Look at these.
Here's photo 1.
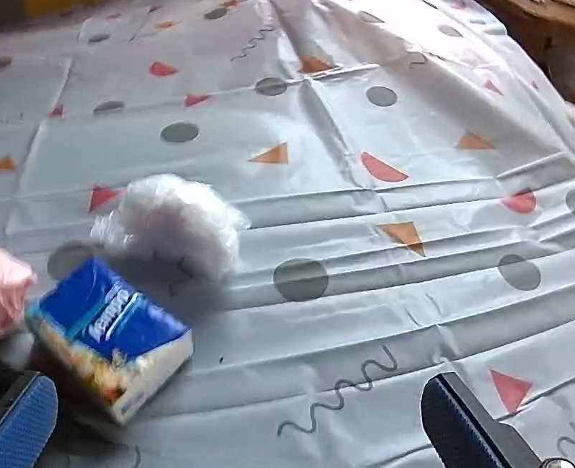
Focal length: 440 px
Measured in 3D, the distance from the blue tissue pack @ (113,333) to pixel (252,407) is 7.2 cm.
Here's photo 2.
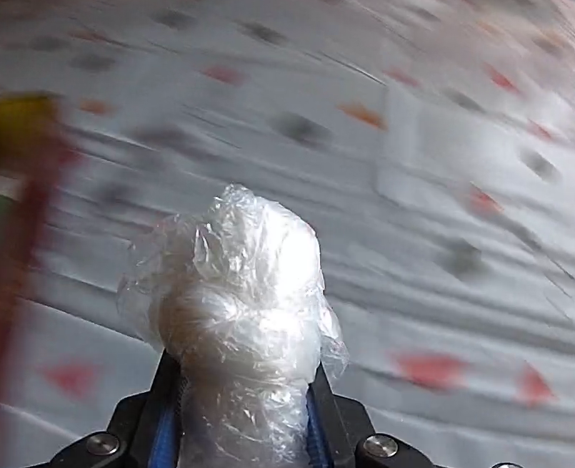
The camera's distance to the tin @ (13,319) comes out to 19.4 cm.
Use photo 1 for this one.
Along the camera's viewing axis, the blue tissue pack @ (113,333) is 18.5 cm out.
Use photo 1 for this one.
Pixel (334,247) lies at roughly 26.0 cm from the camera.
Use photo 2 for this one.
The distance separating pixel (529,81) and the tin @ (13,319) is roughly 49.8 cm.
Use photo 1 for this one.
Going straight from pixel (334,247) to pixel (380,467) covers 13.0 cm.
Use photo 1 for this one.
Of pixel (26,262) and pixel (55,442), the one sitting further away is pixel (26,262).
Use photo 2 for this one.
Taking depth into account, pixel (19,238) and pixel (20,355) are 6.3 cm apart.
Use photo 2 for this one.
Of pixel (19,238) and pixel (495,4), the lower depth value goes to pixel (19,238).
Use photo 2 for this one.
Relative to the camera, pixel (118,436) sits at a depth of 7.6 cm.
